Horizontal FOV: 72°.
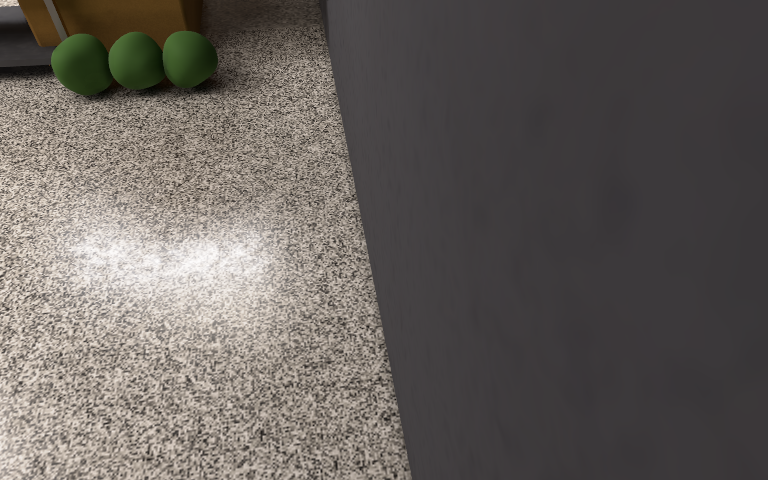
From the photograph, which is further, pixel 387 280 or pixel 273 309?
pixel 273 309

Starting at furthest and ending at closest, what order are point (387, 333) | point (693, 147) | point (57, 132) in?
point (57, 132) > point (387, 333) > point (693, 147)

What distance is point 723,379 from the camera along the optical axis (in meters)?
0.26

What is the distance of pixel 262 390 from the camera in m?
1.47

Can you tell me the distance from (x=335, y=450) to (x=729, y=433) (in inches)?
48.37

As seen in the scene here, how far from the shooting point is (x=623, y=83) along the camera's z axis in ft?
1.04

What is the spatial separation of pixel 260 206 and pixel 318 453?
3.034 feet

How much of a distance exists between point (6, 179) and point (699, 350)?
232.8 cm

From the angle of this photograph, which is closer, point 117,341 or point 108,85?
point 117,341

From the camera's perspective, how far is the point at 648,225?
308 millimetres

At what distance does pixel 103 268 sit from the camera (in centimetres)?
172.2

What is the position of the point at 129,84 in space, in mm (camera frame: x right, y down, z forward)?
(-1089, -665, 2273)

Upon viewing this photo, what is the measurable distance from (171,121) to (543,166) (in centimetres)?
212.6

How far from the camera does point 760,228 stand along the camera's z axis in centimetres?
23.2

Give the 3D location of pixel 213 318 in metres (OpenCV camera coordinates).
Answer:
(-0.518, 0.239, 1.614)

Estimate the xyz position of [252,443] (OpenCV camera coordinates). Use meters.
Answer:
(-0.340, 0.526, 1.372)

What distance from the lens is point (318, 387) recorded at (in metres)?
1.48

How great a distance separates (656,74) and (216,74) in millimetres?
2488

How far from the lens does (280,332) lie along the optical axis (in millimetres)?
1591

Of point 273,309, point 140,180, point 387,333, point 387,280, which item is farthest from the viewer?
point 140,180

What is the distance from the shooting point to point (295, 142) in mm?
2184

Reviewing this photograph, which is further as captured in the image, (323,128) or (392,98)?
(323,128)

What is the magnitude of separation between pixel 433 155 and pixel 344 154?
54.92 inches
